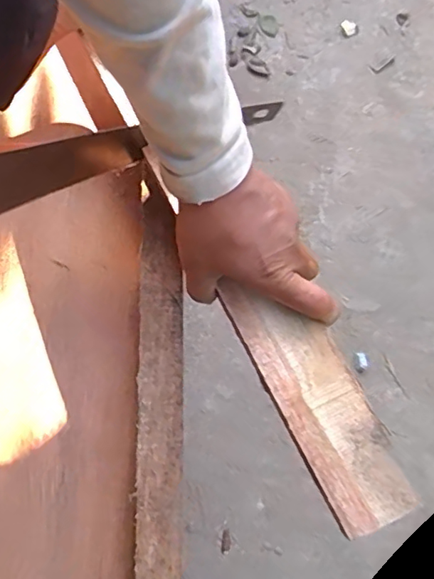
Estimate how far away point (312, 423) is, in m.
0.381
